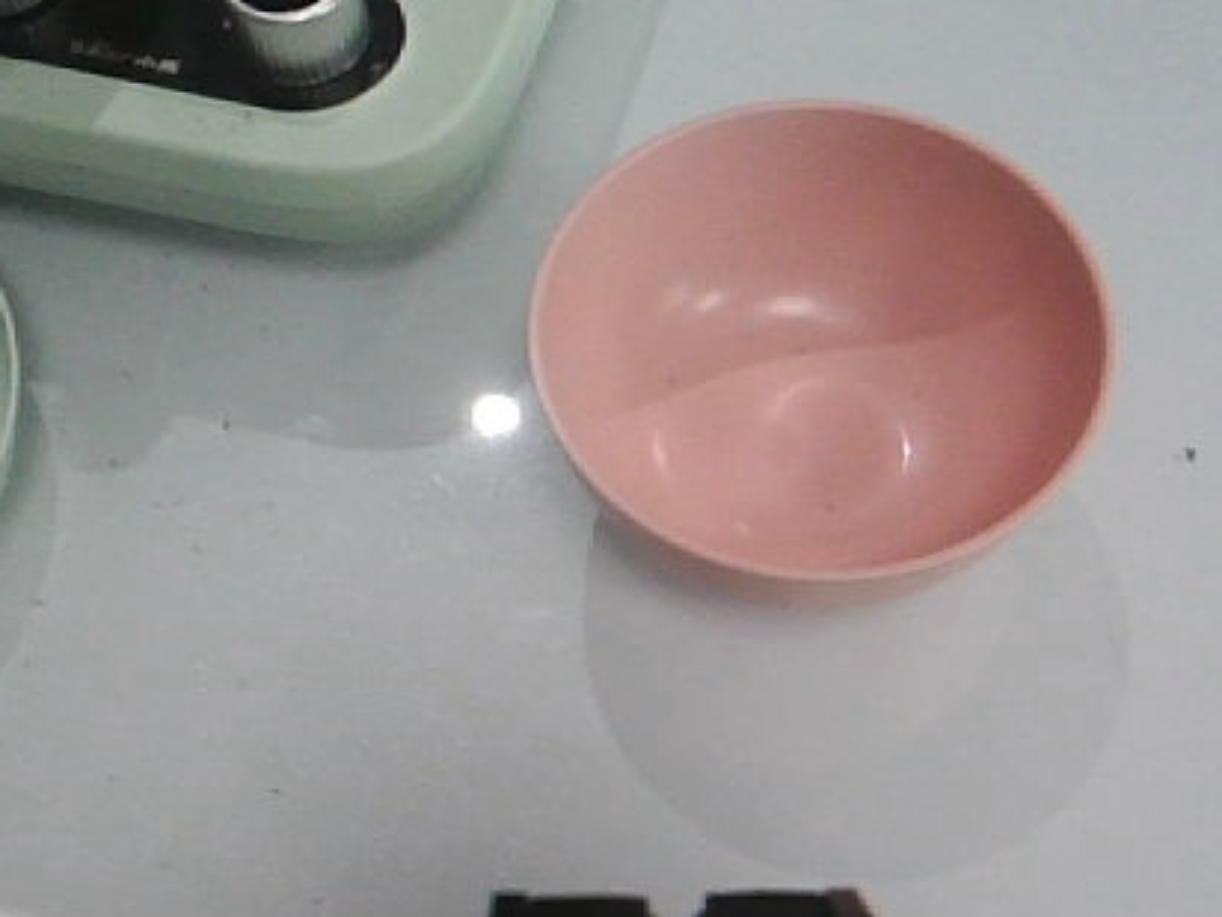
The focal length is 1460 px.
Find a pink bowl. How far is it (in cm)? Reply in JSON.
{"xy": [823, 336], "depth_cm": 39.0}
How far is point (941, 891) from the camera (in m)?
0.341
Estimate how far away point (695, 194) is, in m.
0.365
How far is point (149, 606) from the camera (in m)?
0.374
